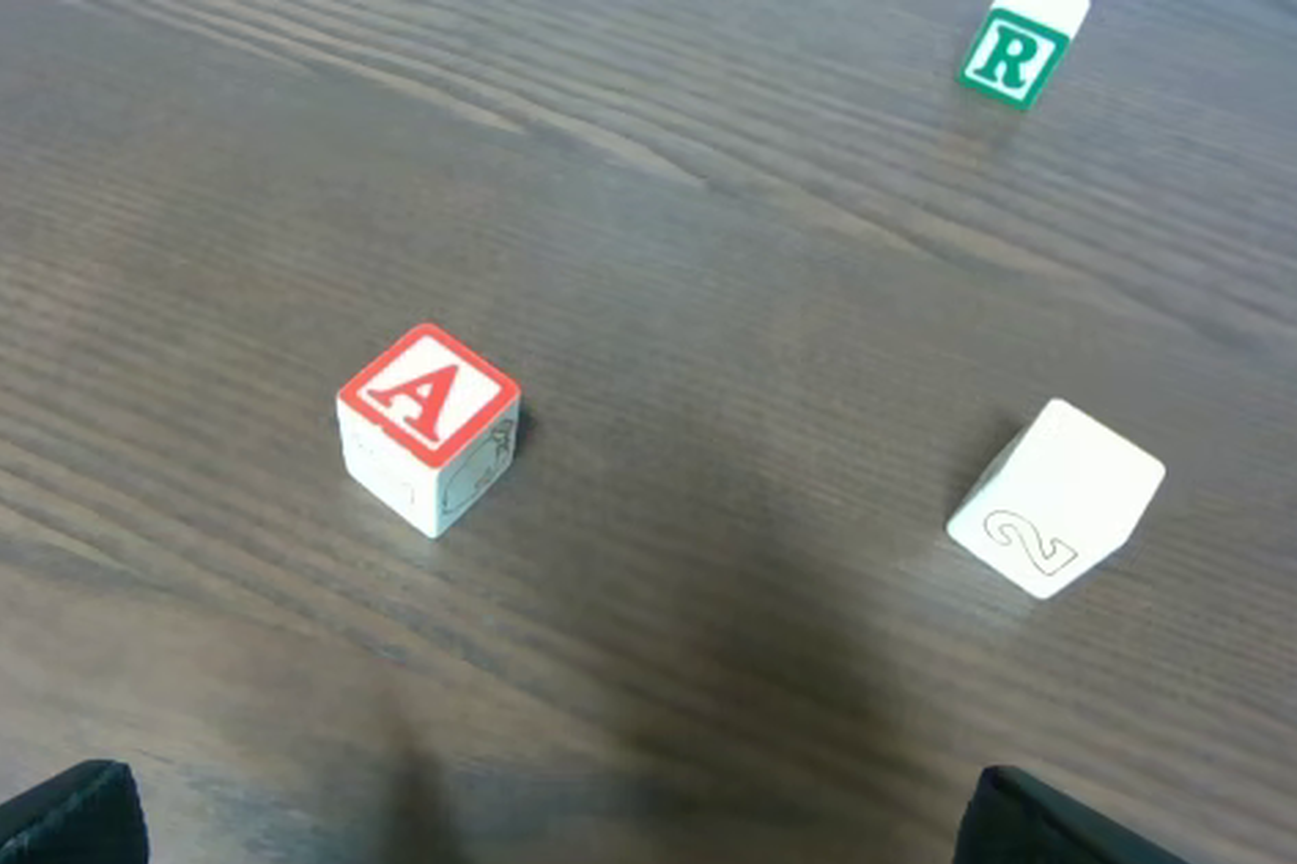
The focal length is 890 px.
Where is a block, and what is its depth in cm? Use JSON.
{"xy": [1051, 508], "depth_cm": 20.1}
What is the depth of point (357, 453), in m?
0.206
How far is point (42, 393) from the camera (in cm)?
22.1
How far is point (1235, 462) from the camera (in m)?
0.250
